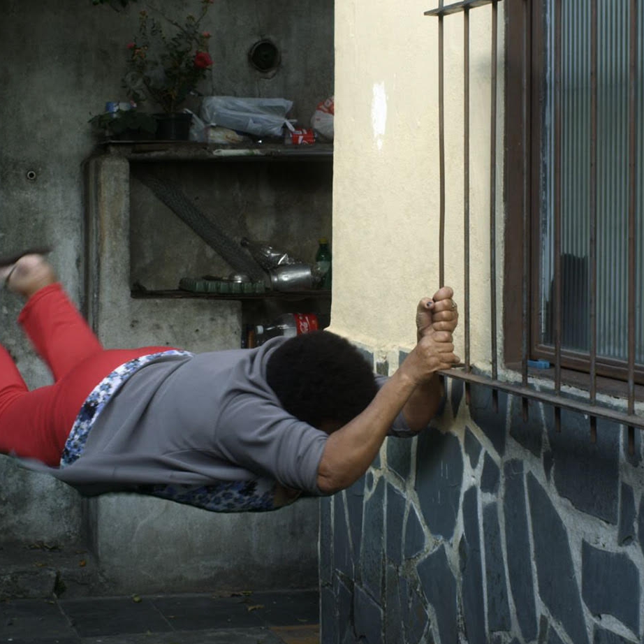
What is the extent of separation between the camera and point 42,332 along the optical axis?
4.41 metres

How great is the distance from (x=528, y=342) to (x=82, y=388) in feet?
4.50

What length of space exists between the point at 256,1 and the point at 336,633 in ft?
13.4

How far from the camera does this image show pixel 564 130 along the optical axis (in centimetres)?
355

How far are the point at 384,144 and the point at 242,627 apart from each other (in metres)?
3.26

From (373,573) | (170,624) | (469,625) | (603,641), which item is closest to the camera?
(603,641)

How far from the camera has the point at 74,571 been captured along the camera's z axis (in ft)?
23.4

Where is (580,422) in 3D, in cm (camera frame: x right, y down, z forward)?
(68, 26, 320)

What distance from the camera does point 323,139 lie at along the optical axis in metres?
7.39

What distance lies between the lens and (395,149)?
445cm

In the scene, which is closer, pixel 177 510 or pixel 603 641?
pixel 603 641

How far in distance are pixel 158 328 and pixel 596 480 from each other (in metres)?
4.47

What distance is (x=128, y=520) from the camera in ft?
23.7

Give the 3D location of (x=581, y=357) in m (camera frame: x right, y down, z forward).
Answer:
(0.73, 0.10, 3.45)

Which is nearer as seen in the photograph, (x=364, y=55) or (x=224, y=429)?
(x=224, y=429)

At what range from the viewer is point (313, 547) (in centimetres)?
754

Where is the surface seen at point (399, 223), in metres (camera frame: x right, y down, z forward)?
(0.28, -0.36, 4.43)

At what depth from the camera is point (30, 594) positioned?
23.1 feet

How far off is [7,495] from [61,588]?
0.69m

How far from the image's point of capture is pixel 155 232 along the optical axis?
24.6ft

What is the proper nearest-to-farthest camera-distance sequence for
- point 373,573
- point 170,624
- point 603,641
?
1. point 603,641
2. point 373,573
3. point 170,624

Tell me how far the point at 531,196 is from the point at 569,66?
40cm

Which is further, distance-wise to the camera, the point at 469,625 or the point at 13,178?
the point at 13,178
